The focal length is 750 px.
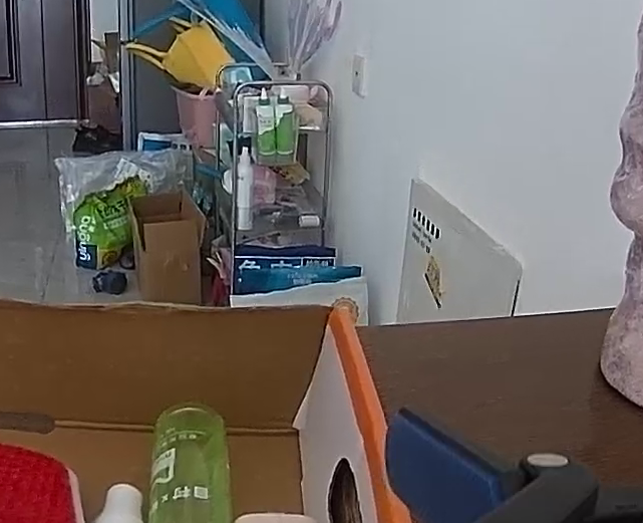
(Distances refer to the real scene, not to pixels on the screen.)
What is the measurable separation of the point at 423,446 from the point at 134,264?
2.279 metres

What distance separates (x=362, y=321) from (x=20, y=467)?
1.361 metres

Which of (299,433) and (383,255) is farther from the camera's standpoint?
(383,255)

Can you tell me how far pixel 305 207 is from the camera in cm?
193.4

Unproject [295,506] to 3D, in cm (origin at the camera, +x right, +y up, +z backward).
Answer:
(-0.8, -10.4, -30.7)

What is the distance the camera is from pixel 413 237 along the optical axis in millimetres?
1382

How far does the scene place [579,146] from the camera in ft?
2.863

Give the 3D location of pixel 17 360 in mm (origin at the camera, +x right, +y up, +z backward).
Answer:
(-141, -48, -328)

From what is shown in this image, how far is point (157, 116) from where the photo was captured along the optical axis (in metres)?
2.773

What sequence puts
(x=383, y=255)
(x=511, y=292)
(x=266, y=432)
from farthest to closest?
(x=383, y=255) → (x=511, y=292) → (x=266, y=432)

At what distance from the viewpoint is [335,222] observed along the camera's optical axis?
6.285 ft

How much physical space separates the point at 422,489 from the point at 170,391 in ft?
0.777

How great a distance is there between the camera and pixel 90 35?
421.2 cm

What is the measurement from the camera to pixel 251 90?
1.808m

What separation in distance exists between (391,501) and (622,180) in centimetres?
26.1

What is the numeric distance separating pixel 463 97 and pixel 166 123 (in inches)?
70.76

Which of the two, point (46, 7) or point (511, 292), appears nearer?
point (511, 292)

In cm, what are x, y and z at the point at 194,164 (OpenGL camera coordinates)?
(-41.6, 32.0, -242.0)

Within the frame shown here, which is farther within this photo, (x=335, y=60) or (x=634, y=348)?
(x=335, y=60)

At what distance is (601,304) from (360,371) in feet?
2.099

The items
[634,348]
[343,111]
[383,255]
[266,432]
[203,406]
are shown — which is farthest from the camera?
[343,111]

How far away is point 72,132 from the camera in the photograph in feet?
13.544

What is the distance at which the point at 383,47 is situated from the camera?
1.516m
